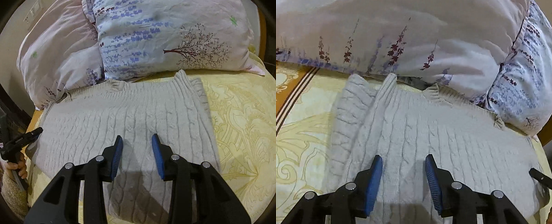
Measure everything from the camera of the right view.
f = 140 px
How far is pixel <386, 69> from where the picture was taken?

roughly 0.198 meters

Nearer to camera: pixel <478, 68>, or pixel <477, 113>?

pixel <478, 68>

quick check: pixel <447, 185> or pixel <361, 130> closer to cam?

pixel <447, 185>

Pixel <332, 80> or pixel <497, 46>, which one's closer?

pixel <332, 80>

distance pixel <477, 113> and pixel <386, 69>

roughly 0.196 meters

